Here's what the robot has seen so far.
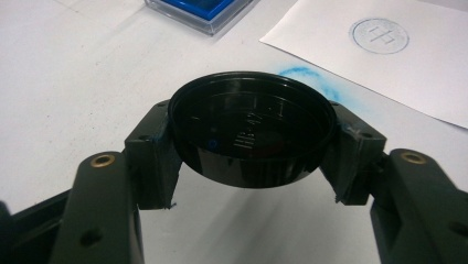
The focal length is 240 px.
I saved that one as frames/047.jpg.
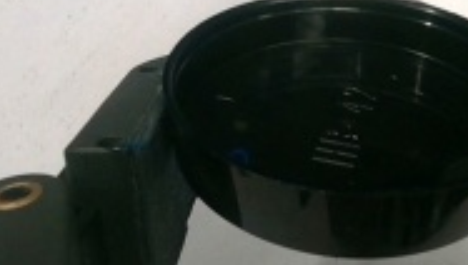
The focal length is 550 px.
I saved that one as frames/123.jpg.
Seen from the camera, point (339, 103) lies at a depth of 8.8 cm.
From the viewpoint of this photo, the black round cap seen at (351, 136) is 8.5 cm away.
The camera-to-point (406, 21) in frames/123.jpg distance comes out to 8.5 cm.
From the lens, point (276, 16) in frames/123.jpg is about 8.6 cm away.
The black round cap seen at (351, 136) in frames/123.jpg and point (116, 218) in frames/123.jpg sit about 3.8 cm from each other.
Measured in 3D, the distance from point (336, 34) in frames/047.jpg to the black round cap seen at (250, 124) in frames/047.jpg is 14.4 cm.
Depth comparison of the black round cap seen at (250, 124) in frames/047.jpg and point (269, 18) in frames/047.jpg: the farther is point (269, 18) in frames/047.jpg.
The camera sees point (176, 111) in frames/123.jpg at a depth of 7.2 cm.
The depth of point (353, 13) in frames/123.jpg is 8.7 cm.
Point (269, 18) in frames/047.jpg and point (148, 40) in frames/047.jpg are 10.7 cm apart.
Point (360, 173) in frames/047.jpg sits 6.2 cm from the camera.
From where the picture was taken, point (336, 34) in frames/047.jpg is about 18.8 cm away.
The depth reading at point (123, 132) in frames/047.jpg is 16.2 cm.
